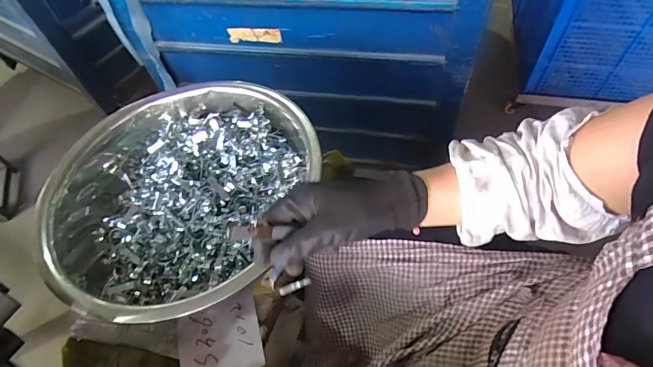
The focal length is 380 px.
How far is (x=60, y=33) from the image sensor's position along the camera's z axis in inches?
50.04

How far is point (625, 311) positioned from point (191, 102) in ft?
2.102

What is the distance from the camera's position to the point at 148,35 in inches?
36.27

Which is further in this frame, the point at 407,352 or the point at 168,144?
the point at 168,144

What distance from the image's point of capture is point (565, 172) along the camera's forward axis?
34.4 centimetres

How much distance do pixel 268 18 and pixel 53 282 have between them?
65.2 centimetres

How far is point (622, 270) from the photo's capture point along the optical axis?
0.706ft

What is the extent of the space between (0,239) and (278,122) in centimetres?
139.5

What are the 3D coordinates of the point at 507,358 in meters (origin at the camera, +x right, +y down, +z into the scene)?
(0.172, 0.167, 0.363)

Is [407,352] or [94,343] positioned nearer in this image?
[407,352]

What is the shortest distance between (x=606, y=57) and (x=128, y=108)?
4.704ft

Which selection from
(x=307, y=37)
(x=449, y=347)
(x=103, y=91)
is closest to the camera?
(x=449, y=347)

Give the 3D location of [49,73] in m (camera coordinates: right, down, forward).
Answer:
(-1.161, -0.463, 1.600)

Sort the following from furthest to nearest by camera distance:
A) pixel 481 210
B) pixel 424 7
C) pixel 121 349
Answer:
1. pixel 424 7
2. pixel 121 349
3. pixel 481 210

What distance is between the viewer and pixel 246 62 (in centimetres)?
96.0

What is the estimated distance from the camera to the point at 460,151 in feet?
1.262

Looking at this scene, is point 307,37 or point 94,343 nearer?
point 94,343

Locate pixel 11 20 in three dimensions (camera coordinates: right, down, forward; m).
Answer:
(-1.091, -0.564, 1.322)

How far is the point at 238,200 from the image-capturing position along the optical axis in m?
0.541

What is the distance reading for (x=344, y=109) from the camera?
1.029m

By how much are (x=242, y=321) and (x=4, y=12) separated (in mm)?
1472

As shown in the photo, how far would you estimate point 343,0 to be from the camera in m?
0.774

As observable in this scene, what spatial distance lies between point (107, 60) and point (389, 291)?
1449 mm
